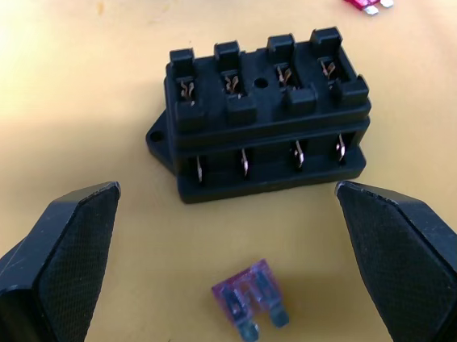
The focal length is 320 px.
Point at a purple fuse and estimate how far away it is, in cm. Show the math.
Pixel: (251, 303)
Edge pixels: (227, 317), (278, 289)
Size in pixels = sqrt((278 - 227)^2 + (317 - 289)^2) = 58 px
Physical size: about 1.7 cm
Distance = focal length * physical size / size in pixels = 320 * 1.7 / 58 = 9.4 cm
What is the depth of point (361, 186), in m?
0.093
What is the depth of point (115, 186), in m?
0.099
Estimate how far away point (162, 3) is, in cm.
17.3
